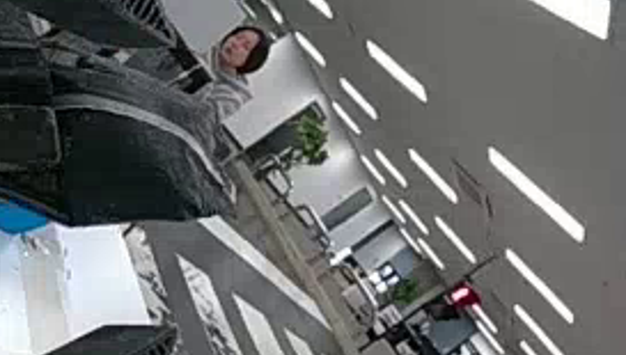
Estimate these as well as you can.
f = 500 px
Report the depth value at the spot at pixel (x=523, y=21).
1: 3.15 m
2: 0.99 m
3: 5.63 m
4: 1.76 m
Answer:
1
How far from the camera would you say the spot at pixel (x=553, y=255) is?
1: 11.35 m
2: 24.89 m
3: 5.18 m
Answer:
3
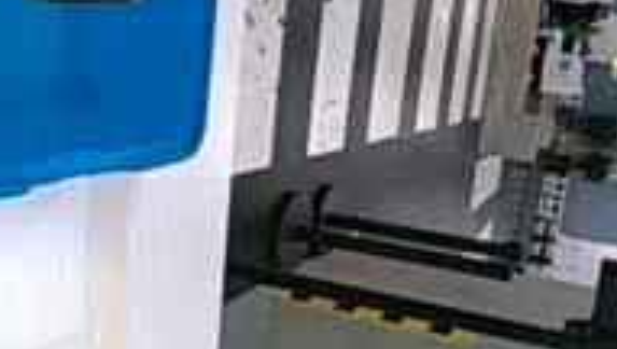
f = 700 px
Report the depth value at the spot at pixel (x=444, y=95).
1: 24.87 m
2: 4.95 m
3: 8.48 m
4: 14.52 m
Answer:
2
How far from the camera would you say the spot at pixel (x=256, y=327) is?
1: 4.49 m
2: 1.58 m
3: 7.57 m
4: 2.67 m
Answer:
4
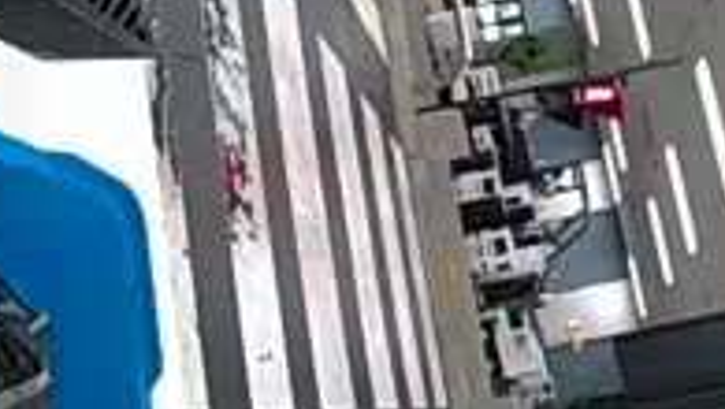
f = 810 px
Report the depth value at the spot at pixel (x=258, y=158).
1: 3.37 m
2: 5.99 m
3: 10.63 m
Answer:
1
How far from the camera would you say the spot at pixel (x=425, y=232) is?
1: 7.42 m
2: 12.06 m
Answer:
1
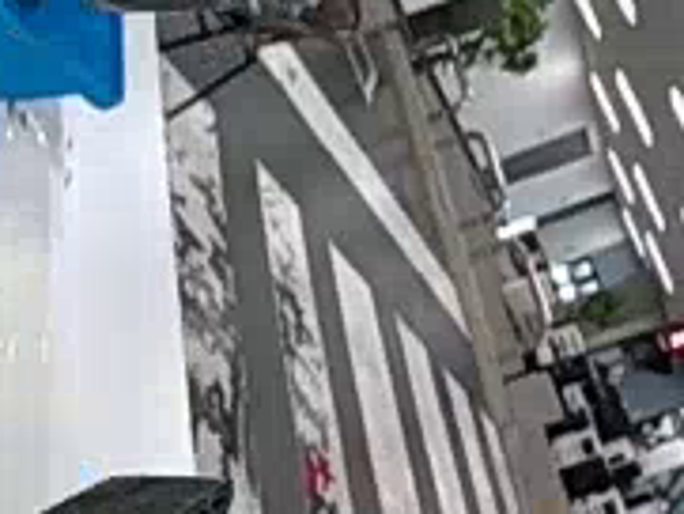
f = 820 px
Report the depth value at the spot at pixel (x=251, y=187).
1: 3.46 m
2: 2.26 m
Answer:
1
How far from the camera would you say the spot at pixel (x=258, y=410) is?
1: 1.28 m
2: 2.72 m
3: 1.87 m
Answer:
2
